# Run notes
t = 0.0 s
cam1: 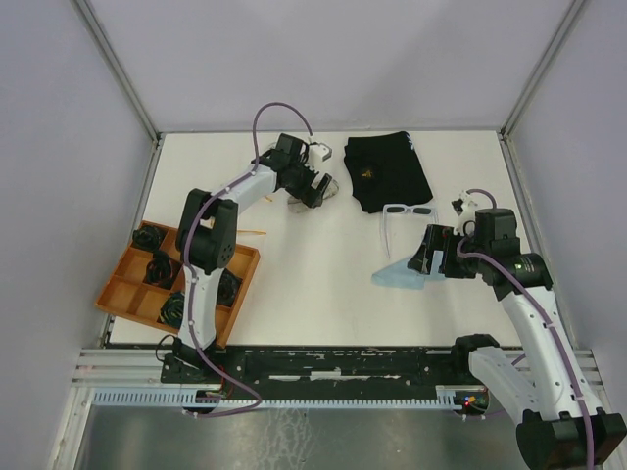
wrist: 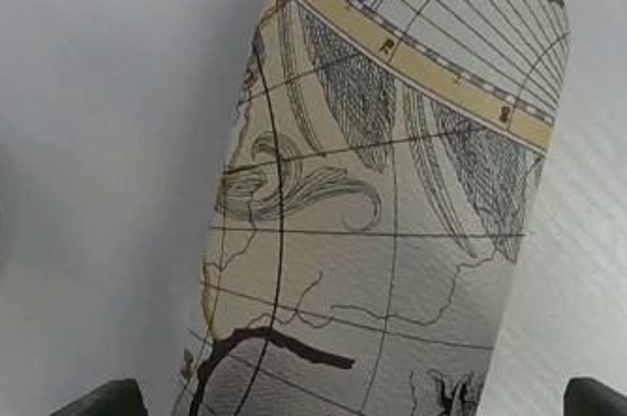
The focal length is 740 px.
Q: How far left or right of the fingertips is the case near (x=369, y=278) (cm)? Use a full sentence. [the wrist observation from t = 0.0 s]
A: The TCP must translate sideways to align with the case near (x=369, y=278), by 0.4 cm right.
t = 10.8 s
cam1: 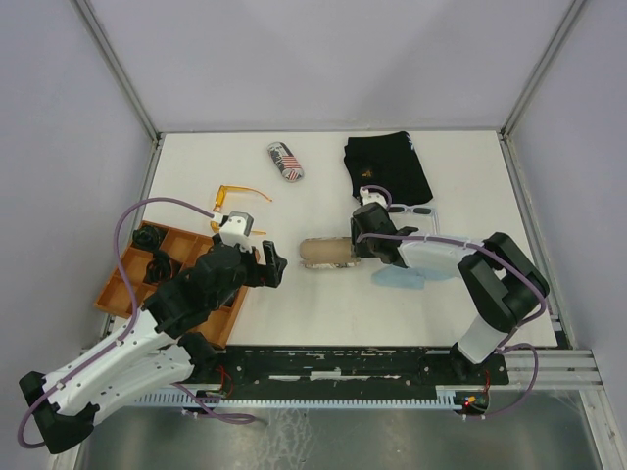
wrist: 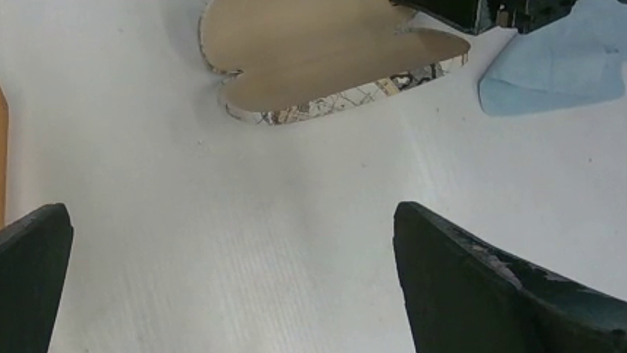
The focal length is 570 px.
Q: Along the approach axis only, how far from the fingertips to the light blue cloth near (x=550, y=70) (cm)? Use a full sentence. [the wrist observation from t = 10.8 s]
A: Moving straight along its axis, the tool tip reaches the level of the light blue cloth near (x=550, y=70) after 22.2 cm.
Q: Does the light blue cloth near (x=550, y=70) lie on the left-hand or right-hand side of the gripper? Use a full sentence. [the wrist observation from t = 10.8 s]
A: Relative to the gripper, the light blue cloth near (x=550, y=70) is on the right.
